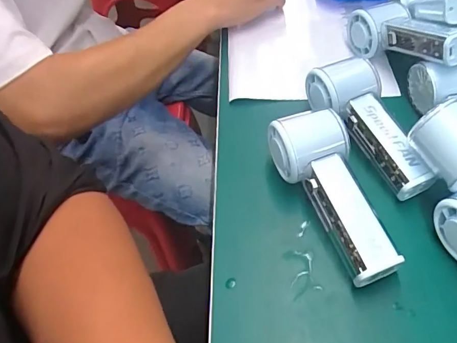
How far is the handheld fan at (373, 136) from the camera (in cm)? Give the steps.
Opposite edges: (329, 64), (405, 200)
Physical span: about 14.7 cm
Apparent span = sqrt((405 - 329)^2 + (200 - 64)^2) = 156 px
Focal length: about 410 px
Distance = focal length * physical span / apparent span = 410 * 14.7 / 156 = 38.6 cm
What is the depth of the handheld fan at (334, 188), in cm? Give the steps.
Opposite edges: (295, 113), (371, 283)
Physical span: about 15.7 cm
Apparent span = sqrt((371 - 295)^2 + (283 - 113)^2) = 186 px
Distance = focal length * physical span / apparent span = 410 * 15.7 / 186 = 34.6 cm
